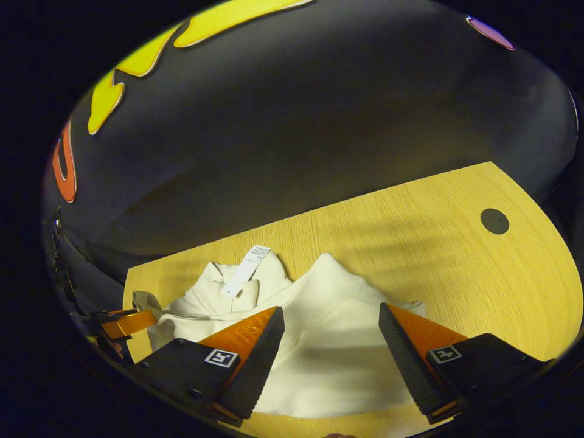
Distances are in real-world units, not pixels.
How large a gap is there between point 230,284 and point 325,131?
286mm

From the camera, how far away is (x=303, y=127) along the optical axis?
0.223 meters

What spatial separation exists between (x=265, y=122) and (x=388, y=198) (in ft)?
0.775

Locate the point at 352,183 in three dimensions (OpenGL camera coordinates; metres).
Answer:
(0.097, 0.067, -0.304)

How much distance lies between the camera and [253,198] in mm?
321

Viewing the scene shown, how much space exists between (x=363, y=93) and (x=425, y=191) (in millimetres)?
216

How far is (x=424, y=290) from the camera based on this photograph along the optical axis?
178 mm

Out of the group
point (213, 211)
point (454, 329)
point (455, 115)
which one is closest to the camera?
point (454, 329)

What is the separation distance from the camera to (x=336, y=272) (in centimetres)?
22.7

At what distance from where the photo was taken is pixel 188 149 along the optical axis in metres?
0.236

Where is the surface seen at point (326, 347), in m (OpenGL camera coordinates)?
(0.030, -0.160, -0.170)

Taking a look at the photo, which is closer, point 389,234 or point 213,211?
point 389,234

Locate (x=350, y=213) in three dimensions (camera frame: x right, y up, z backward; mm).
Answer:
(96, 11, -310)

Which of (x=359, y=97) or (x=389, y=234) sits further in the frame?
(x=389, y=234)

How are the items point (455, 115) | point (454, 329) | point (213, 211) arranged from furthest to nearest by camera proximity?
point (213, 211)
point (455, 115)
point (454, 329)

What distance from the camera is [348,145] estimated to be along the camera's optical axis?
0.804 ft

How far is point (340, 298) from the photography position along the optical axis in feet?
0.667

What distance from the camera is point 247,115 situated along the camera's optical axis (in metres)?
0.206

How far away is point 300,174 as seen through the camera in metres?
0.285

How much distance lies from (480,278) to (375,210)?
0.203m

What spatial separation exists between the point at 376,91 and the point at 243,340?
299 mm

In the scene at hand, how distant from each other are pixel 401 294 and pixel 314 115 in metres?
0.270

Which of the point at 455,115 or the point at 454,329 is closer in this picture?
the point at 454,329
